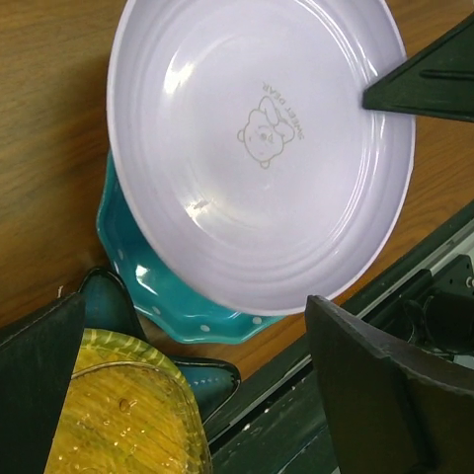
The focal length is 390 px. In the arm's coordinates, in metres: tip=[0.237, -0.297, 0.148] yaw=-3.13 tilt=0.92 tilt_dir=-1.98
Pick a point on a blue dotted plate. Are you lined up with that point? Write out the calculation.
Blue dotted plate: at (193, 320)
Spot straight below the gripper: (124, 276)
Offset right in the image ≈ 0.060 m
Offset up in the image ≈ -0.039 m
Image right, in the arm's axes = (cos(yaw), sin(yaw)) = (cos(-3.13), sin(-3.13)) = (-1.000, -0.012)
Image up, in the arm's axes = (-sin(yaw), cos(yaw)) = (0.012, -1.000)
Move = offset right · image right + offset up · image up = 0.060 · (-1.000, -0.012) + (-0.039) · (0.012, -1.000) = (-0.060, 0.038) m
New position = tip + move = (0.237, -0.297) + (-0.060, 0.038) = (0.177, -0.259) m
Distance to move = √((-0.060)² + 0.038²) = 0.071 m
Lined up (within 0.02 m)? 0.071 ≥ 0.02, so no
